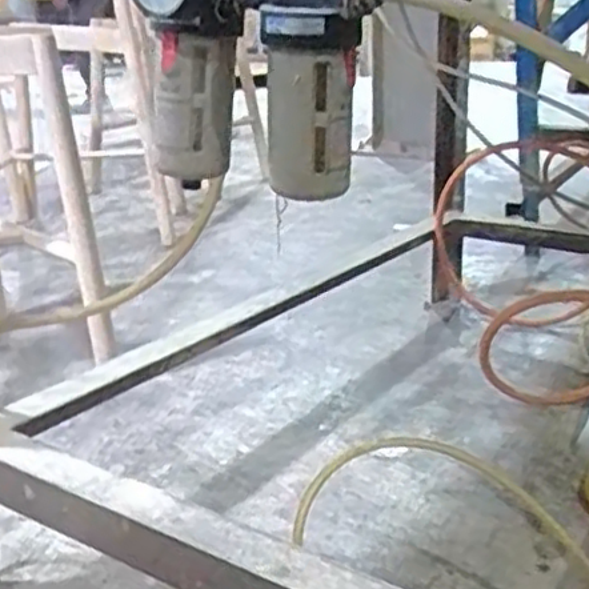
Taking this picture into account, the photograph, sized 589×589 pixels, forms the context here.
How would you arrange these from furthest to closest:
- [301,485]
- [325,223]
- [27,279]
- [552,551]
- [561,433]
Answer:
[325,223]
[27,279]
[561,433]
[301,485]
[552,551]

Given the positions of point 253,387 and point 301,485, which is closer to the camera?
point 301,485

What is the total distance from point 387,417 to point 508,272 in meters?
0.771

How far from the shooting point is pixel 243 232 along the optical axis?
8.078 feet

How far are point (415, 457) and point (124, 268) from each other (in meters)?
1.177

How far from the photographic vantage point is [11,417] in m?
0.928

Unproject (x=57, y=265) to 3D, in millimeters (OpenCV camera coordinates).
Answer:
(-562, -70, 2053)

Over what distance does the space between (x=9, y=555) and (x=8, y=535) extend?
0.036 m

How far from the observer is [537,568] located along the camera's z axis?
3.292 ft

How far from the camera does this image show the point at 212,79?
1.788 ft

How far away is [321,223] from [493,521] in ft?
4.392

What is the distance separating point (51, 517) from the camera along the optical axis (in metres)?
0.813

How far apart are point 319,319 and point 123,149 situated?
122.1 centimetres

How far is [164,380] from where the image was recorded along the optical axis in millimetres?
1477

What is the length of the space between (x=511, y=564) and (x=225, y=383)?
0.616 m

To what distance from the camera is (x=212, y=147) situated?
555 mm

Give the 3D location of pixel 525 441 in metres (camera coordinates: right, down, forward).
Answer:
(0.351, 0.223, 1.294)

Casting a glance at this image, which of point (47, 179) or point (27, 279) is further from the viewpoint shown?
point (47, 179)

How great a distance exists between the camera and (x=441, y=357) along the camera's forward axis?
154.0cm

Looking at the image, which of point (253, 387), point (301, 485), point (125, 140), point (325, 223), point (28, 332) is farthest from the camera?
point (125, 140)

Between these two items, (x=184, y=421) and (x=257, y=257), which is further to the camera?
(x=257, y=257)

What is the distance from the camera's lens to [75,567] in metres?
1.037

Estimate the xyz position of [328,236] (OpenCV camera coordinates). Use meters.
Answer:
(0.092, -0.157, 2.289)
